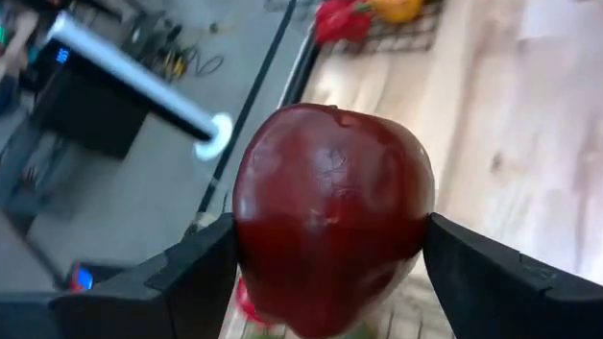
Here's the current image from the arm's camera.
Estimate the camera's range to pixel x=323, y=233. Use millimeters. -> 85 mm
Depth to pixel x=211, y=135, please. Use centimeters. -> 189.4 cm
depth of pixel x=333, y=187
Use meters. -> 0.085 m
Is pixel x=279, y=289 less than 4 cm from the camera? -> Nope
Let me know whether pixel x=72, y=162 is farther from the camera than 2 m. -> Yep
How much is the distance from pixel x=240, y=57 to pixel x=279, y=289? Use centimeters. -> 225.8 cm
